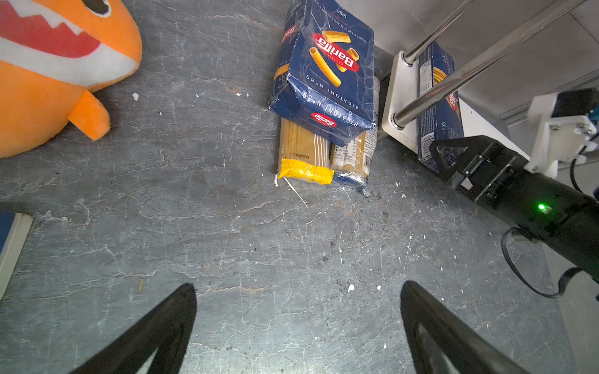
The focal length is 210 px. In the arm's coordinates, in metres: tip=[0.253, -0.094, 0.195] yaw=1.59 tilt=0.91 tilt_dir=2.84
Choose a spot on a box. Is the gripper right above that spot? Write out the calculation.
Box: at (325, 72)
Spot straight below the gripper: (238, 279)
Gap right in the image ≈ 0.078 m
Gap up in the image ≈ 0.246 m
Image right, in the arm's axes = (cos(yaw), sin(yaw)) = (cos(1.59), sin(1.59)) = (-0.019, 1.000)
Image up, in the arm's axes = (-sin(yaw), cos(yaw)) = (-1.000, -0.019)
Move = gap right × image right + gap up × image up = 0.078 × (-0.019, 1.000) + 0.246 × (-1.000, -0.019) = (-0.247, 0.073) m
New position = tip + move = (0.253, -0.094) + (-0.247, 0.073) = (0.006, -0.021) m
Length of the move = √((-0.247)² + 0.073²) = 0.258 m
Lined up (within 0.02 m)? 0.258 ≥ 0.02, so no
